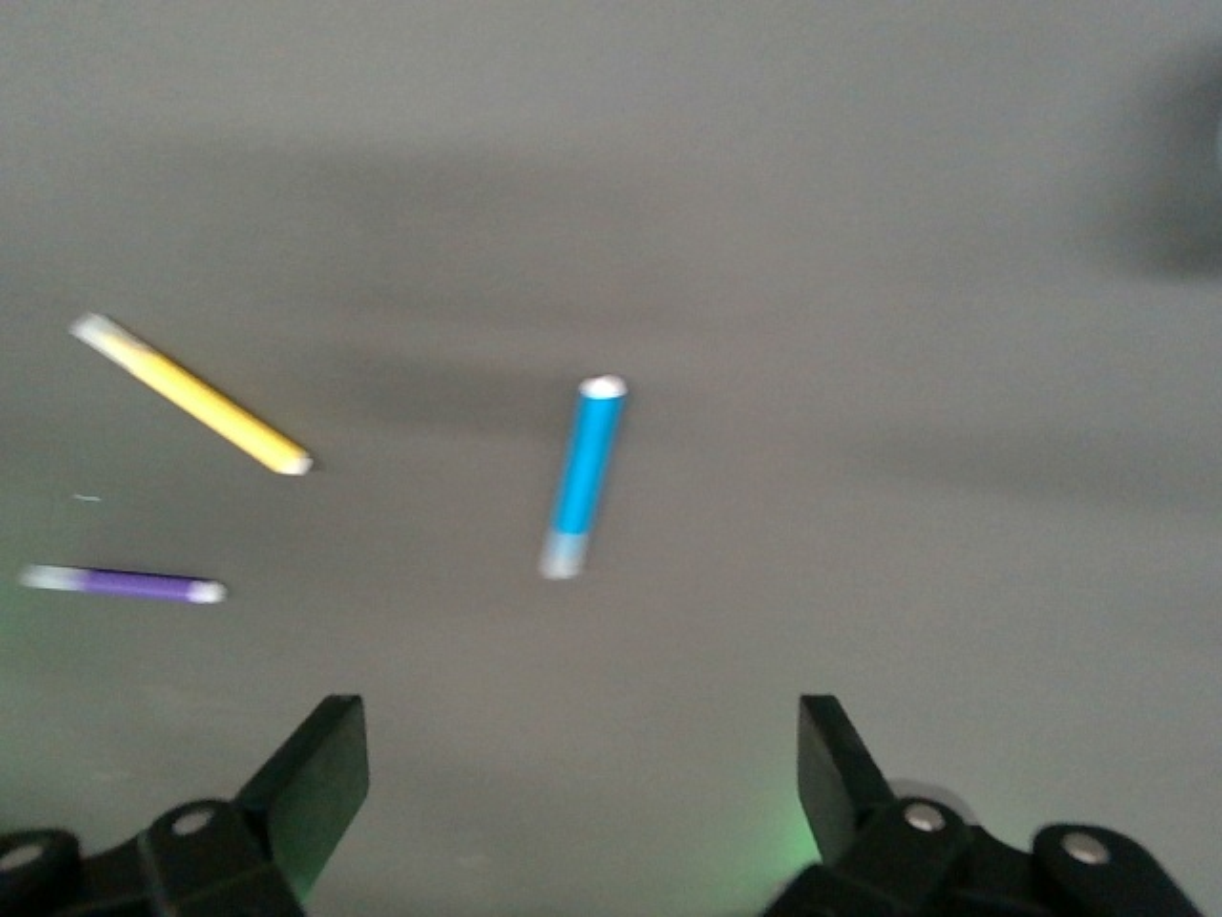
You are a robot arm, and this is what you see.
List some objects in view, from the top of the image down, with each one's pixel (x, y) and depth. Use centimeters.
- blue marker: [600, 400]; 36.4 cm
- yellow marker: [210, 407]; 40.1 cm
- purple marker: [50, 577]; 51.4 cm

